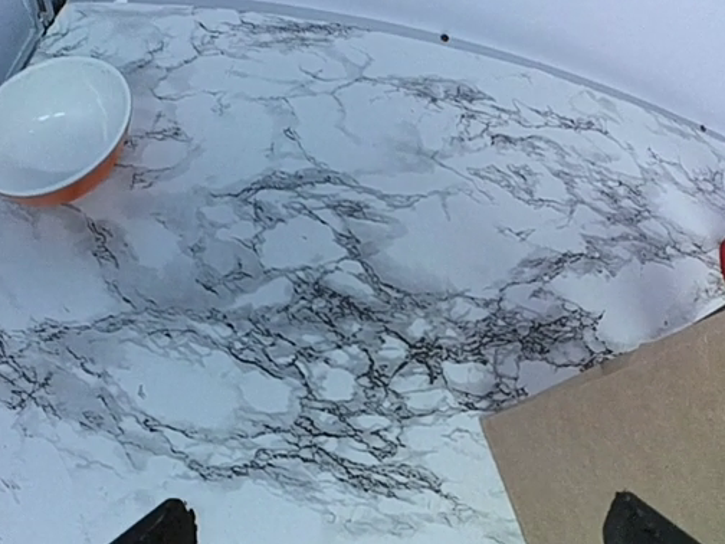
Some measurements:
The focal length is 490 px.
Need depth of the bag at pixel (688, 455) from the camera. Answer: Its depth is about 6.4 in.
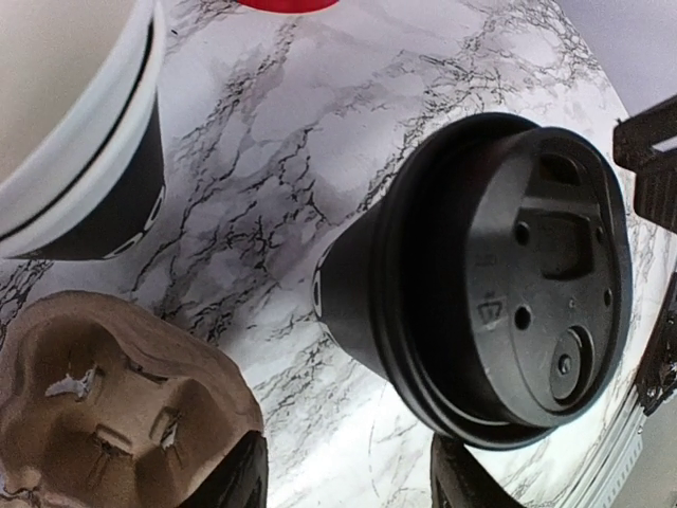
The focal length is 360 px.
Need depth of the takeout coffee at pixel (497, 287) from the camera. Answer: Its depth is about 2.4 in.
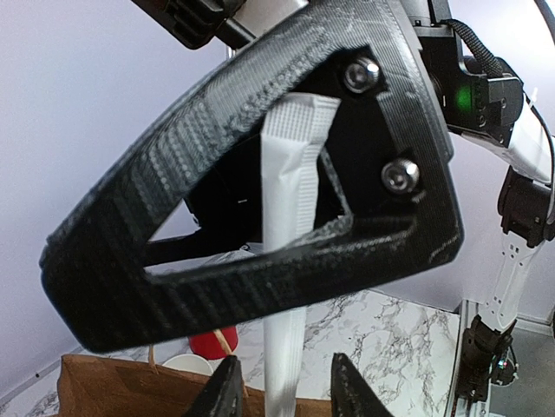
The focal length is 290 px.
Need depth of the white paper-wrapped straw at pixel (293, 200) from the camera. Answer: Its depth is about 2.2 in.
